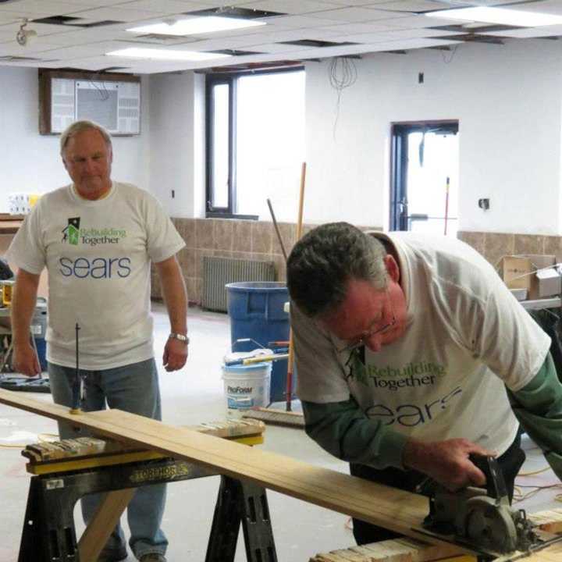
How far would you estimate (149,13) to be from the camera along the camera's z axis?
291 inches

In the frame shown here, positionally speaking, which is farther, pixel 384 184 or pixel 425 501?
pixel 384 184

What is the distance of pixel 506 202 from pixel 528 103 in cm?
80

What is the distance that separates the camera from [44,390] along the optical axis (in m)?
7.32

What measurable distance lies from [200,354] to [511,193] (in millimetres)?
2761

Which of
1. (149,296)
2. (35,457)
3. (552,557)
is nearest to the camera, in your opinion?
(552,557)

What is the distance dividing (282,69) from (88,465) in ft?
28.3

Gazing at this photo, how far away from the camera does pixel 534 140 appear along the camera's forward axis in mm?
8734

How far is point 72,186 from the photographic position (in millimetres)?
3891

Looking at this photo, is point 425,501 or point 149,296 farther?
point 149,296

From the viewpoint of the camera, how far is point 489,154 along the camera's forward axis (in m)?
9.09

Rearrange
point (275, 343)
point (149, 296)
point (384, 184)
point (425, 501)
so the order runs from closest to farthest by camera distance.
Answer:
point (425, 501), point (149, 296), point (275, 343), point (384, 184)

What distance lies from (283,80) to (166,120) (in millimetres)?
1711

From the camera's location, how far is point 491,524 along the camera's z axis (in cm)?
190

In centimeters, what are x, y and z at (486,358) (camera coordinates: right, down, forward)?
(39, 15, 215)

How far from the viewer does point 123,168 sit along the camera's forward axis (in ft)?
40.5

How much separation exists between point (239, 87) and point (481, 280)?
32.0 ft

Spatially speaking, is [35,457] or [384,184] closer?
[35,457]

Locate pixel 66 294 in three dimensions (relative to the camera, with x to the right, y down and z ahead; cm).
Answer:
(-72, 5, 381)

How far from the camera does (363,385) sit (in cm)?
231

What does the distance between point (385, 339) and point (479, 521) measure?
383mm

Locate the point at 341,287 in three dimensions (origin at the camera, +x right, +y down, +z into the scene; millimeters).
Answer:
(102, 11, 1912)

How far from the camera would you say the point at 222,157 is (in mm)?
11859
